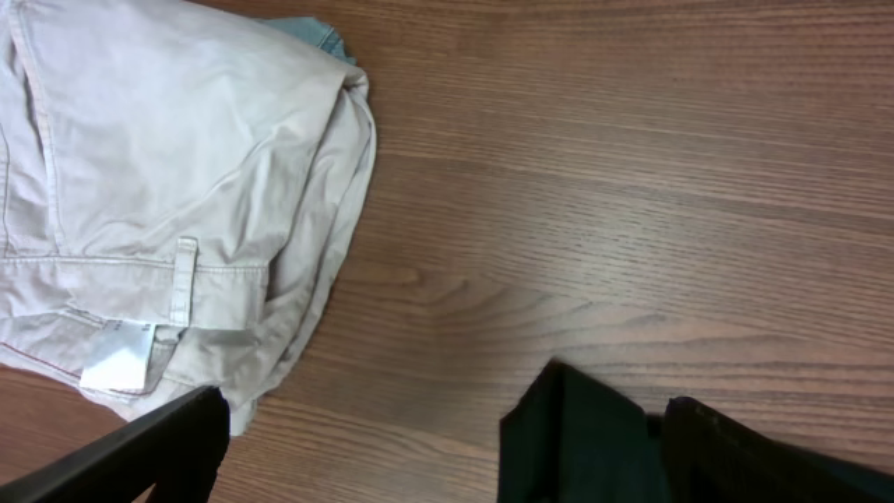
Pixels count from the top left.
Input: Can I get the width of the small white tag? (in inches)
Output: Approximately 1.3 inches.
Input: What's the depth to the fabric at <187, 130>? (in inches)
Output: It's 11.3 inches away.
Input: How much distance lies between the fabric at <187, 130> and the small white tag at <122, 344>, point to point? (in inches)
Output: Close to 5.5 inches.
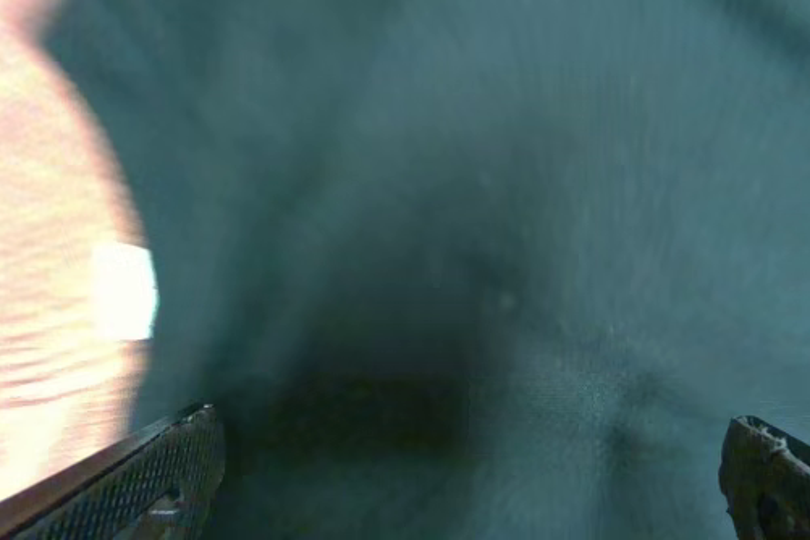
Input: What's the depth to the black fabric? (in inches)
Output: It's 6.0 inches away.
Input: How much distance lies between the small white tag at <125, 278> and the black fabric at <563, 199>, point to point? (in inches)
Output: Close to 5.0 inches.
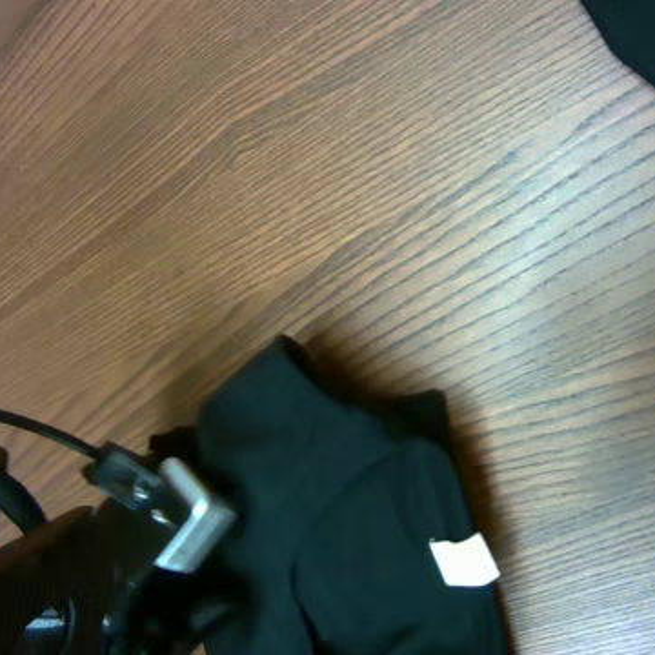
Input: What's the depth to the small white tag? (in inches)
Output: It's 12.3 inches away.
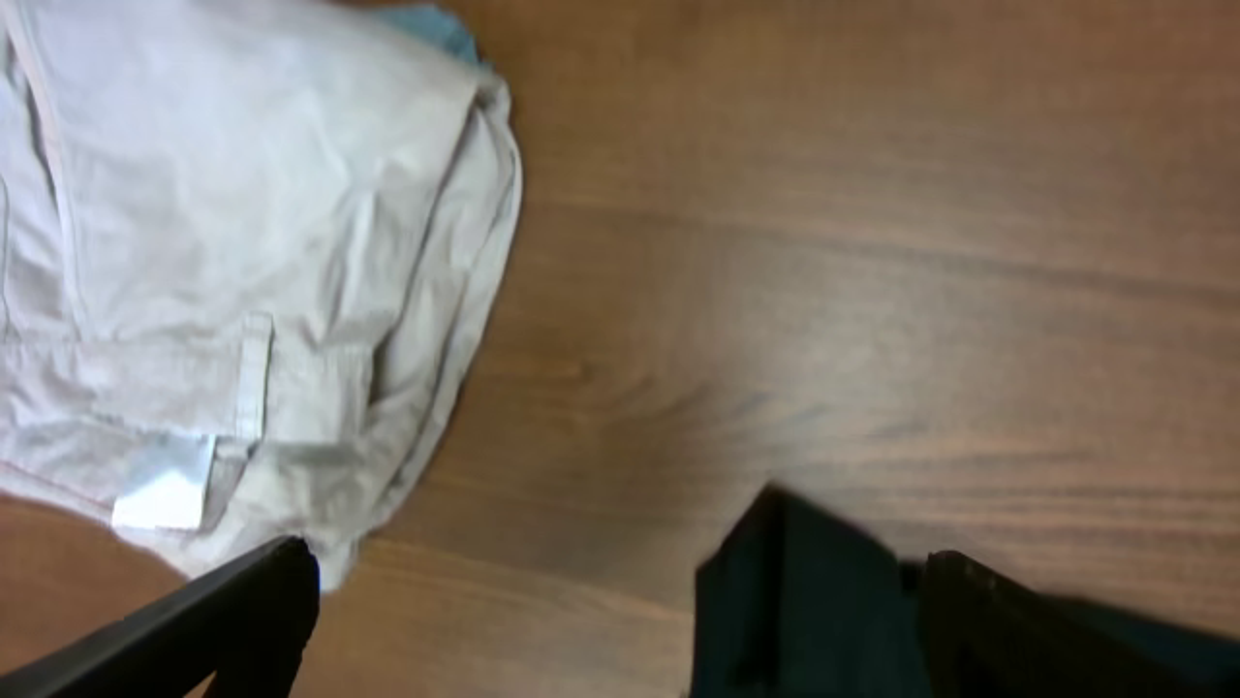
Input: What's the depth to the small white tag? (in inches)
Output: It's 10.7 inches away.
